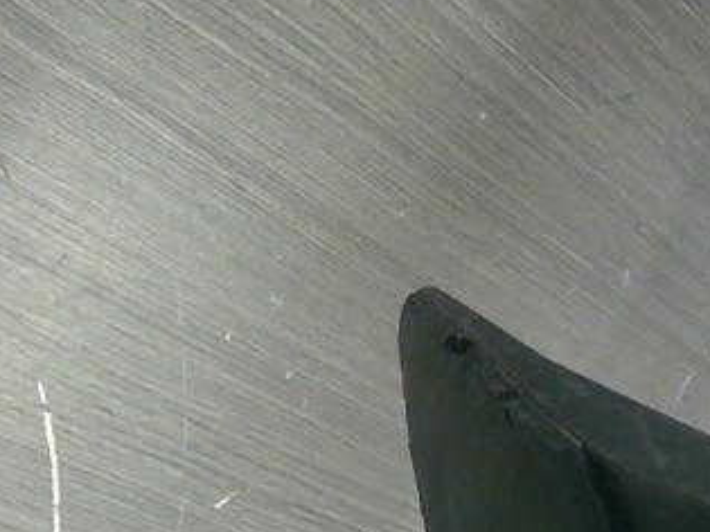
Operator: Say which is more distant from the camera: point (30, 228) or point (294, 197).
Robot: Point (294, 197).
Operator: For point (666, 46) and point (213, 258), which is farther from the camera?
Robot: Point (666, 46).
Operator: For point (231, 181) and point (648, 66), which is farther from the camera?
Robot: Point (648, 66).
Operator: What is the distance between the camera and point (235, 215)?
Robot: 35.9 centimetres.
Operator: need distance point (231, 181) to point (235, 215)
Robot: 1.3 centimetres.
